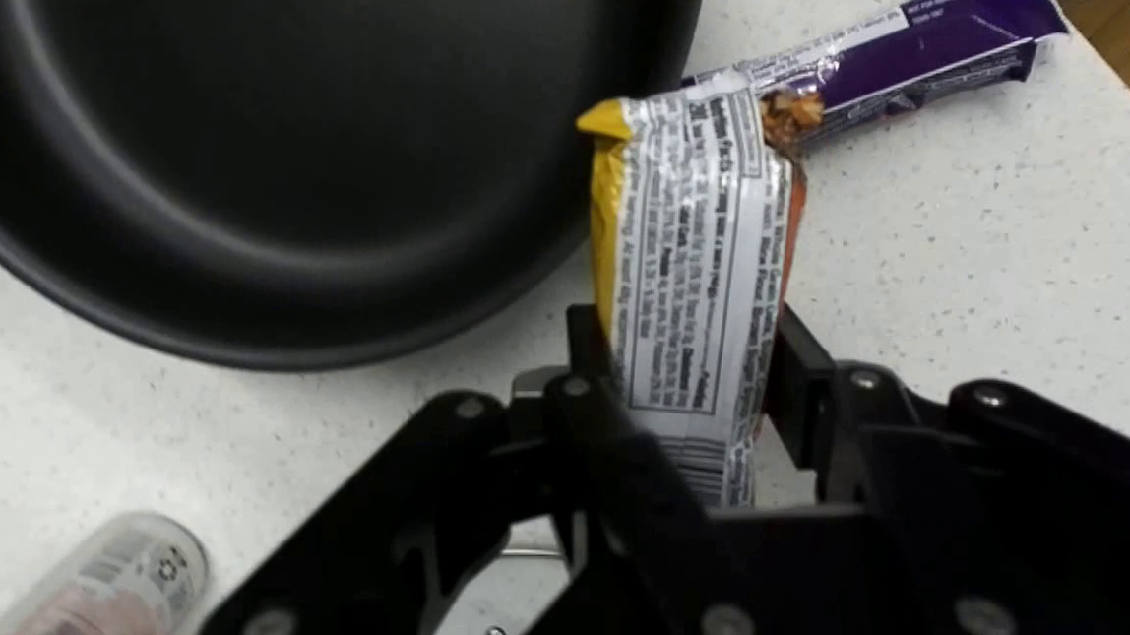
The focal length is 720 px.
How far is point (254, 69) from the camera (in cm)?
27.8
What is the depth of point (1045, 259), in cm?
28.2
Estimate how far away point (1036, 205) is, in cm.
27.7
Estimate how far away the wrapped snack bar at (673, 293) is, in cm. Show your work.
True size: about 3.8 cm
Endpoints: (596, 301), (786, 283)
Size in pixels = sqrt((786 - 596)^2 + (301 - 283)^2) = 191 px
Distance = focal length * true size / size in pixels = 720 * 3.8 / 191 = 14.3 cm
